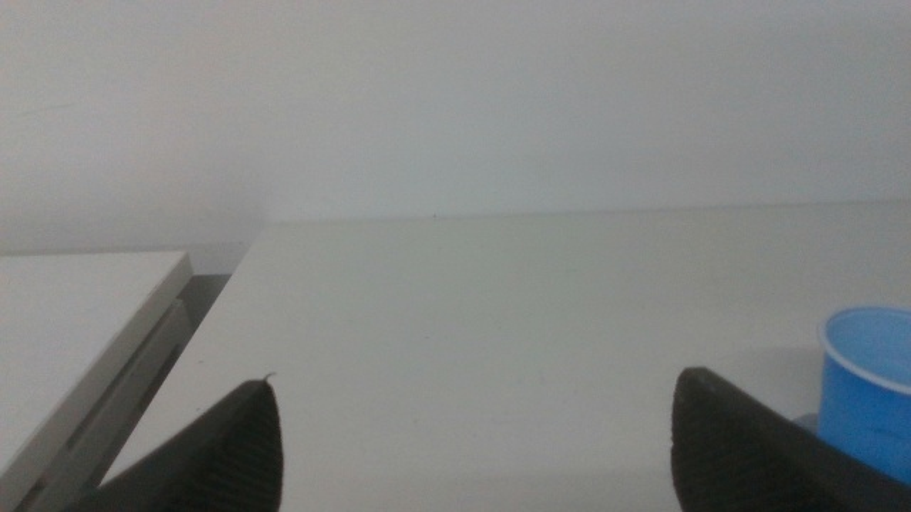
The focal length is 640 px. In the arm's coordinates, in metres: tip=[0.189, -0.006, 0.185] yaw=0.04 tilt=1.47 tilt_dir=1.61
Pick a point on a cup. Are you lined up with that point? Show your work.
Cup: at (869, 387)
Going straight down, the gripper lands: below the picture
Gap right in the picture ~ 0.171 m
Gap up in the picture ~ 0.123 m
Picture right, in the arm's axes = (cos(yaw), sin(yaw)) = (cos(0.04), sin(0.04)) = (0.999, 0.040)
Picture up, in the arm's axes = (-sin(yaw), cos(yaw)) = (-0.040, 0.999)
Move = gap right * picture right + gap up * picture up = 0.171 * (0.999, 0.040) + 0.123 * (-0.040, 0.999) = (0.166, 0.130) m
New position = tip + move = (0.189, -0.006) + (0.166, 0.130) = (0.355, 0.124) m
Distance to move = sqrt(0.166**2 + 0.130**2) = 0.211 m
Lined up (within 0.02 m)? 0.211 >= 0.02, so no
